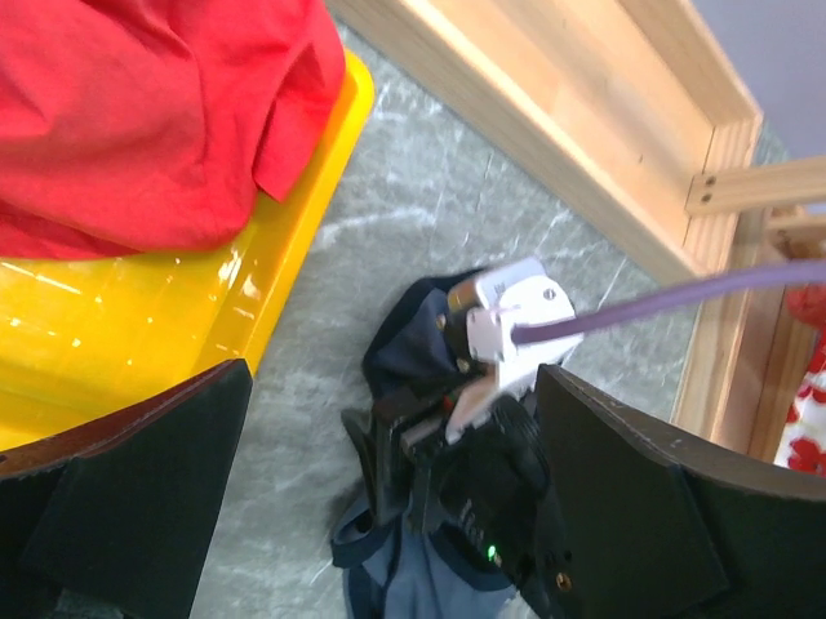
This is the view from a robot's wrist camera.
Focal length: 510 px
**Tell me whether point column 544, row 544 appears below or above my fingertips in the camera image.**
below

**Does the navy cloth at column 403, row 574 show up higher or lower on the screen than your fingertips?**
lower

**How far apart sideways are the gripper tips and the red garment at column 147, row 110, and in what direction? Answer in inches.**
4.4 in left

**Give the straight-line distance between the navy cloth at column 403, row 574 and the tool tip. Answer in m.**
0.254 m

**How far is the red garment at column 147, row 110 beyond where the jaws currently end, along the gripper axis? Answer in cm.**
12.7 cm

